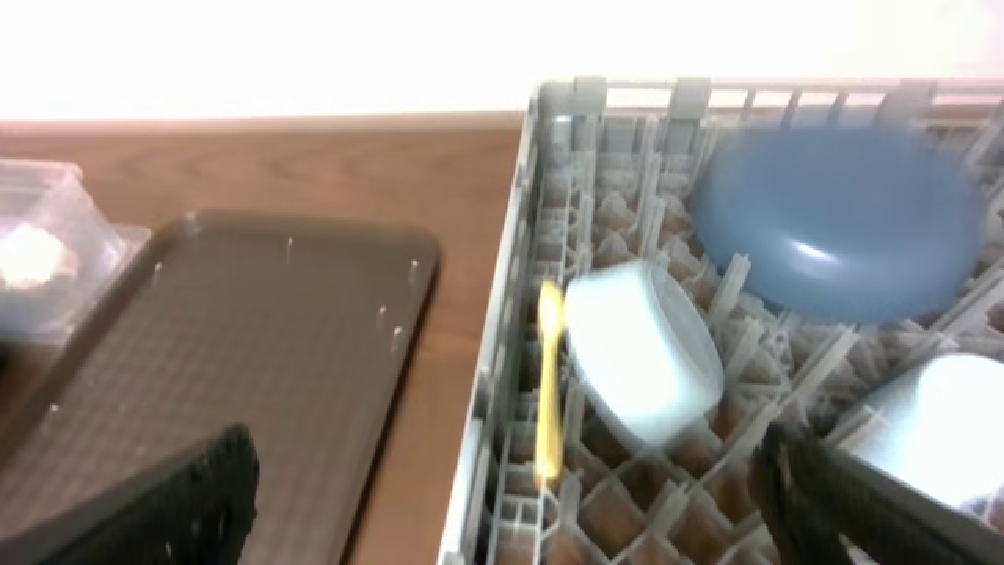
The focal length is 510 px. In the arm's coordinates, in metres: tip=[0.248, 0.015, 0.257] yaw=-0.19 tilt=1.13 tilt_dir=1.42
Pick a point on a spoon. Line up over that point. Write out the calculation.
Spoon: pixel (546, 391)
Going straight down, the gripper lands: below the image
Gap right in the image: about 0.012 m
Gap up in the image: about 0.138 m
Image right, in the arm's axes = (cos(yaw), sin(yaw)) = (cos(-0.19), sin(-0.19)) = (0.982, -0.189)
Image up, in the arm's axes = (-sin(yaw), cos(yaw)) = (0.189, 0.982)
Move = gap right * image right + gap up * image up = 0.012 * (0.982, -0.189) + 0.138 * (0.189, 0.982) = (0.038, 0.133) m
Target = tip + move = (0.248, 0.015) + (0.038, 0.133) = (0.286, 0.148) m
Length of the move = sqrt(0.038^2 + 0.133^2) = 0.138 m
Lined up before the move (within 0.02 m)? 0.138 >= 0.02, so no
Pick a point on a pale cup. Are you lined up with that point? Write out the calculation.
Pale cup: pixel (942, 424)
Going straight down, the gripper lands: below the image
Gap right in the image: about 0.208 m
Gap up in the image: about 0.075 m
Image right, in the arm's axes = (cos(yaw), sin(yaw)) = (cos(-0.19), sin(-0.19)) = (0.982, -0.189)
Image up, in the arm's axes = (-sin(yaw), cos(yaw)) = (0.189, 0.982)
Move = gap right * image right + gap up * image up = 0.208 * (0.982, -0.189) + 0.075 * (0.189, 0.982) = (0.218, 0.034) m
Target = tip + move = (0.248, 0.015) + (0.218, 0.034) = (0.466, 0.049) m
Length of the move = sqrt(0.218^2 + 0.034^2) = 0.221 m
Lined up (within 0.02 m)? 0.221 >= 0.02, so no
